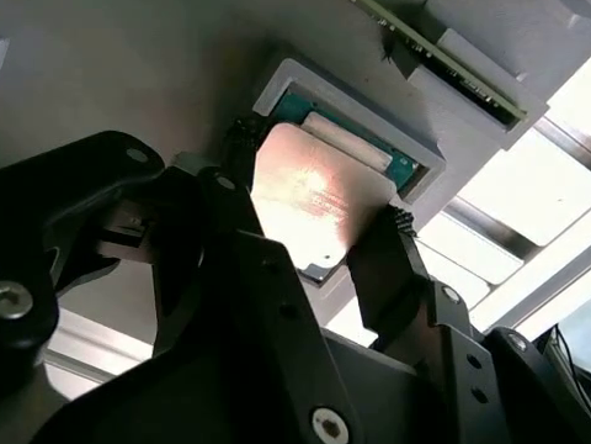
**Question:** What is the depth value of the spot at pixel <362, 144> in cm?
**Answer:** I'd estimate 13.9 cm.

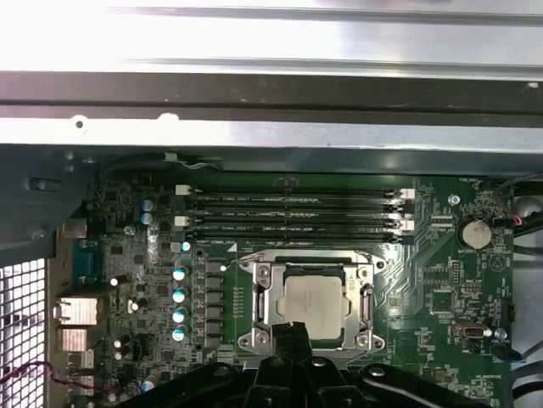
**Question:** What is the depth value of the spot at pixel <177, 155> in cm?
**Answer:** I'd estimate 19.6 cm.

